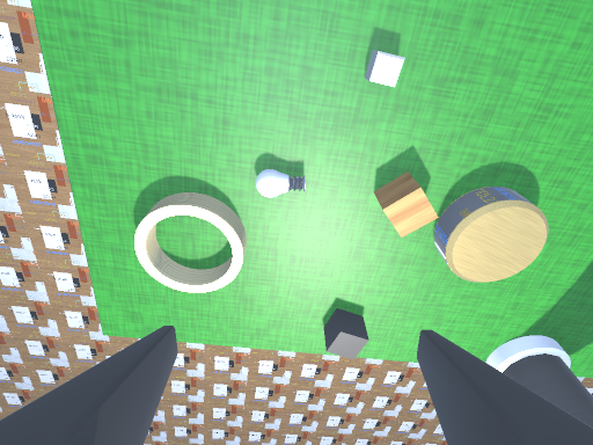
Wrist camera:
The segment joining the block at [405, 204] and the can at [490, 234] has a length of 7.9 cm.
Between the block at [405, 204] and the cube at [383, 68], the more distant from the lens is the block.
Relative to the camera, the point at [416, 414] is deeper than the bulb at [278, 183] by 175.8 cm.
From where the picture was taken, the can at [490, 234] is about 27.1 cm away.
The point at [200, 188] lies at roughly 28.5 cm from the camera.
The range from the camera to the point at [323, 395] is 191.1 cm.
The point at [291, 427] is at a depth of 207.5 cm.
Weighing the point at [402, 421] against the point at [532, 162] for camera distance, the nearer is the point at [532, 162].
